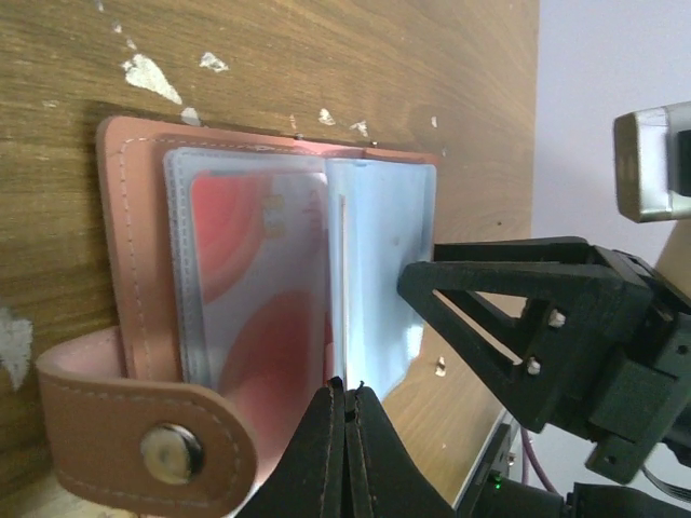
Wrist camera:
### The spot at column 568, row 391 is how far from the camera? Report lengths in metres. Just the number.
0.153

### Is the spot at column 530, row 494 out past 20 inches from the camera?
no

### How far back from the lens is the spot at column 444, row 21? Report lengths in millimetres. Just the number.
235

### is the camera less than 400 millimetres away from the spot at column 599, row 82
no

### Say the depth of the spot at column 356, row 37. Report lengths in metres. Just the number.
0.160

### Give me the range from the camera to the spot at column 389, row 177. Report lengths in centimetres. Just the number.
17.4

